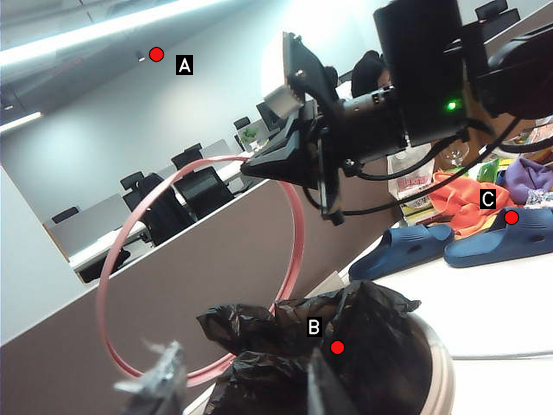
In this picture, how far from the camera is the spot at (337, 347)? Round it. 29 cm from the camera.
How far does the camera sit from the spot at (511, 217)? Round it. It's 82 cm away.
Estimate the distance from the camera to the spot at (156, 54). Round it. It's roughly 567 cm from the lens.
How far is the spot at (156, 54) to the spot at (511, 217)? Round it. roughly 581 cm
